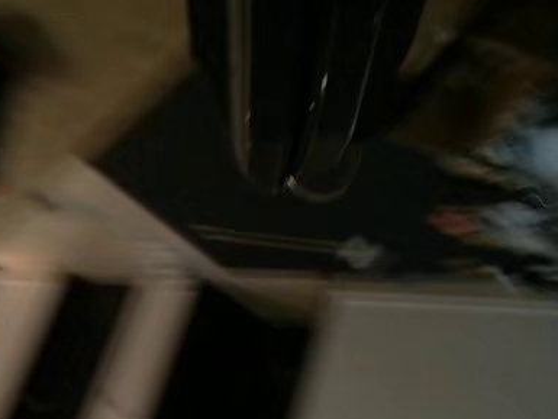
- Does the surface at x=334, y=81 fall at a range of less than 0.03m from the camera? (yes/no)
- No
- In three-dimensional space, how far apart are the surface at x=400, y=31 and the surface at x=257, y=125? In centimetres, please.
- ~2.2cm
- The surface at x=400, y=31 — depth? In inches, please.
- Roughly 2.9in.
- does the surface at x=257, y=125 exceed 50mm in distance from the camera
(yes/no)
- Yes
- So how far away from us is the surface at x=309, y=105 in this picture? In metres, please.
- Looks like 0.078m.
